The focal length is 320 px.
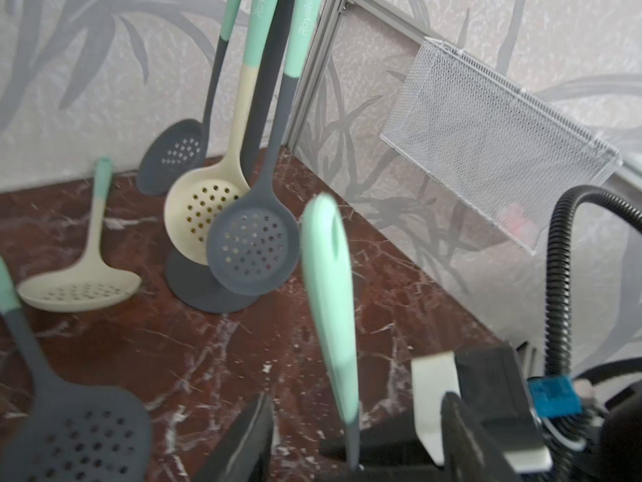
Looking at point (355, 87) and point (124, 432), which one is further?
point (355, 87)

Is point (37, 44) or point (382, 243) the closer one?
point (37, 44)

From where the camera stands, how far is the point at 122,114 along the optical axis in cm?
56.0

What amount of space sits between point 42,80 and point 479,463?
60.5 centimetres

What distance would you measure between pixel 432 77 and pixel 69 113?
1.906 feet

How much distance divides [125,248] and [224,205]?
19.0 centimetres

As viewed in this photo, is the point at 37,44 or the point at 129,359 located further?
the point at 37,44

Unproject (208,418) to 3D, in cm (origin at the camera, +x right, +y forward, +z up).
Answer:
(-11.8, 37.7, -17.8)

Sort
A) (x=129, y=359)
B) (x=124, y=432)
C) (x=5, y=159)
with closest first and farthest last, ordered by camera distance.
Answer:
(x=124, y=432)
(x=129, y=359)
(x=5, y=159)

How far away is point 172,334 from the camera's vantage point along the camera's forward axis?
0.426 meters

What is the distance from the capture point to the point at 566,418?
12.6cm

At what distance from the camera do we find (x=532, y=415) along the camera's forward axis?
0.368 feet

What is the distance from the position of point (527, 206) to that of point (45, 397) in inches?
26.06

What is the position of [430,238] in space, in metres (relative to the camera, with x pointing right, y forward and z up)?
(0.260, 0.731, 0.006)

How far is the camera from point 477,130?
1.893 ft

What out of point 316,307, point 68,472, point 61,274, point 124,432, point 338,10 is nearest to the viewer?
point 316,307

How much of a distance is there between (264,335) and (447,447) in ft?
1.304

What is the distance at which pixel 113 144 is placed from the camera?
0.578 metres

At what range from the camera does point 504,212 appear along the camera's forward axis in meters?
0.518

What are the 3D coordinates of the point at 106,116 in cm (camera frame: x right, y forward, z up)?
(-32.8, 54.3, 18.4)

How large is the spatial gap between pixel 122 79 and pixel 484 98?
597mm

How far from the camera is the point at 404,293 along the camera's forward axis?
2.062 feet

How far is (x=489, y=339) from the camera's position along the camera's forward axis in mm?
627
